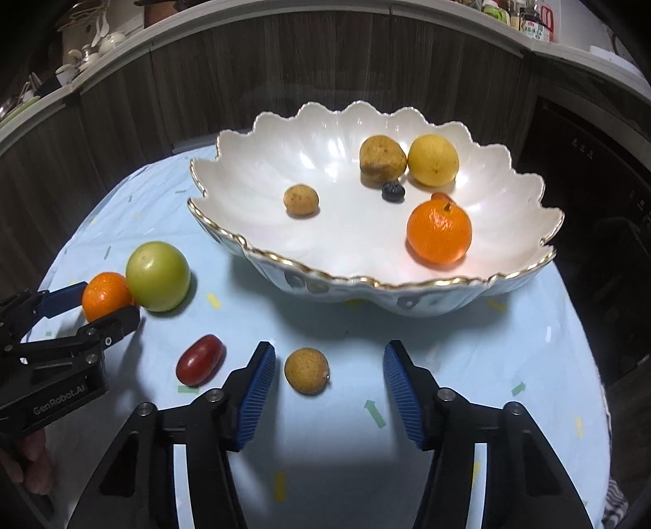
quick q: the longan at pixel (306, 370) farther from cam than the bowl at pixel (285, 269)?
Yes.
How far is the bowl at pixel (285, 269) away from the longan at pixel (306, 370)? Tell me briefly.
Close to 0.054m.
How far back from the lens is pixel (320, 379)? Answer in a sentence.
The camera is 0.111m from pixel (320, 379).
Which one's nearer, pixel (491, 350) or pixel (335, 236)? Tell me briefly.
Pixel (491, 350), it seems.
